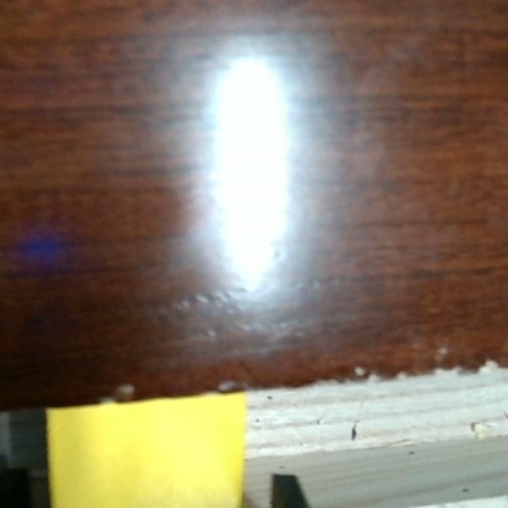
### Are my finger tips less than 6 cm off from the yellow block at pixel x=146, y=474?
Yes

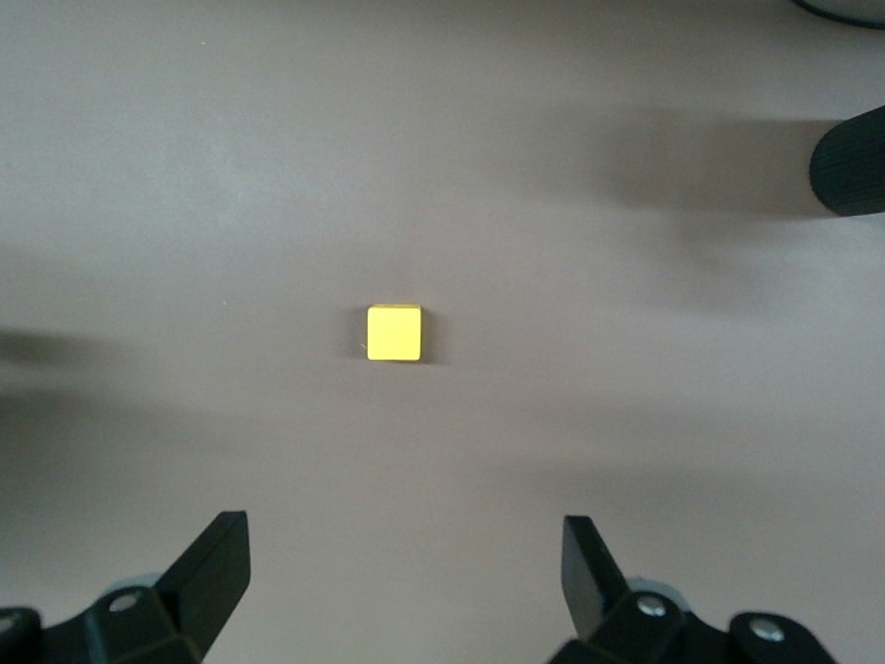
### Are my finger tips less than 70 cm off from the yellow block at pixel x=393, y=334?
Yes

